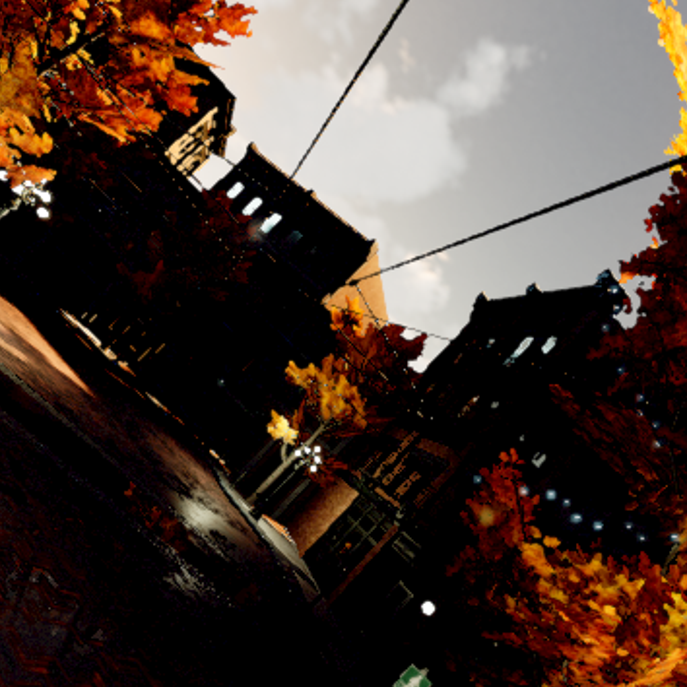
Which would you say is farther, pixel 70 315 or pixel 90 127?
pixel 70 315

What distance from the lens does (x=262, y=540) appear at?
21784 mm

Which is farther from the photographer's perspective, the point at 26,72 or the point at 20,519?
the point at 26,72

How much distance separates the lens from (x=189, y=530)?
1497cm

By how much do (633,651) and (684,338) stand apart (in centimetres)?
363

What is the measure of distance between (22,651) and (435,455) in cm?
1862

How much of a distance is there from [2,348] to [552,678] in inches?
588

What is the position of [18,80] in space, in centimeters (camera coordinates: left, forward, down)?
(693, 1452, -555)

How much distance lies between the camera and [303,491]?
29558 millimetres

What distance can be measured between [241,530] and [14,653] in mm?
15104

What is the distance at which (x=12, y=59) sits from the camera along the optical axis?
1561 centimetres

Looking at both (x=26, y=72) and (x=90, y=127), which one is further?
(x=90, y=127)

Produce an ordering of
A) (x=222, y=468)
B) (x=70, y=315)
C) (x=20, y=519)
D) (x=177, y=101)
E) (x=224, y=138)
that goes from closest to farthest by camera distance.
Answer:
(x=20, y=519), (x=177, y=101), (x=222, y=468), (x=70, y=315), (x=224, y=138)

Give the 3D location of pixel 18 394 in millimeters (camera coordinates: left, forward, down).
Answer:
(6786, 13603, 1185)

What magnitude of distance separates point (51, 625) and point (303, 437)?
22.0 metres

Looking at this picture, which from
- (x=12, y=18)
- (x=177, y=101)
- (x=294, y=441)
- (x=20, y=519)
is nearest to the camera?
(x=20, y=519)

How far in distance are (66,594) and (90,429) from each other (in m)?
8.91

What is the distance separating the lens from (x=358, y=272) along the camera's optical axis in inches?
1415

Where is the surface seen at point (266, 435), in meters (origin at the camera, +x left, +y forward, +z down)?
(3.82, 32.06, 4.94)

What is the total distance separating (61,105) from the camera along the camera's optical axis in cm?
1518

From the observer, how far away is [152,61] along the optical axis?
15.5 m

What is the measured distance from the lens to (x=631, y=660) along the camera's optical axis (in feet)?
18.9

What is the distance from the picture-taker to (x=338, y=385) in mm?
25843
